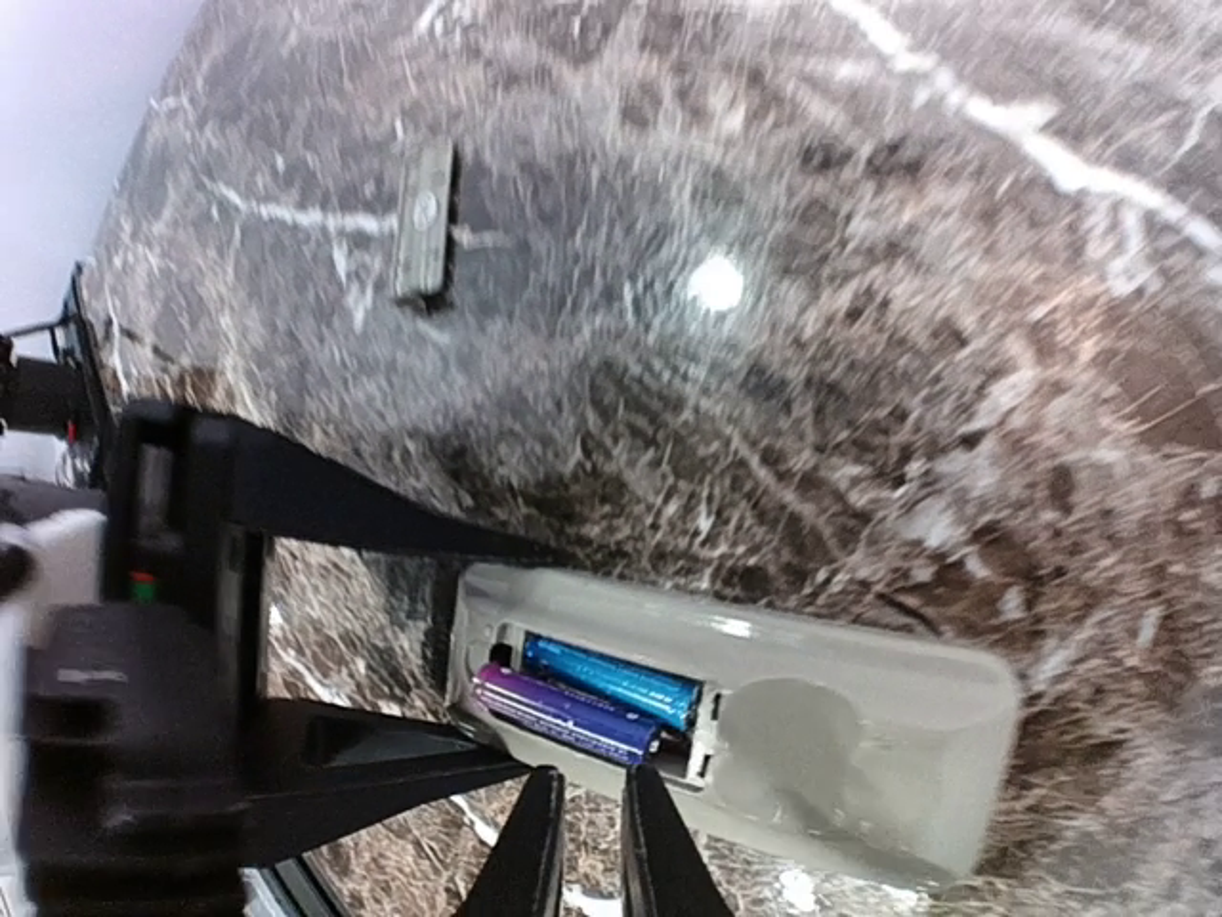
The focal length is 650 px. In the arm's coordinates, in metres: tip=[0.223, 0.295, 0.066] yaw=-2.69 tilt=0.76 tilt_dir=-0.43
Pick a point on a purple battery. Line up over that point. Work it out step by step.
Purple battery: at (554, 711)
Where the gripper would land: (685, 733)
Gap right in the image: about -0.029 m
Gap up in the image: about 0.002 m
Image right, in the arm's axes = (cos(yaw), sin(yaw)) = (cos(-2.69), sin(-2.69)) = (-0.900, -0.436)
Image up, in the arm's axes = (-sin(yaw), cos(yaw)) = (0.436, -0.900)
Move = gap right * image right + gap up * image up = -0.029 * (-0.900, -0.436) + 0.002 * (0.436, -0.900) = (0.027, 0.011) m
Goal = tip + move = (0.223, 0.295) + (0.027, 0.011) = (0.250, 0.306) m
Length of the move = sqrt(0.027^2 + 0.011^2) = 0.029 m
Already lined up (within 0.02 m)? 0.029 >= 0.02, so no
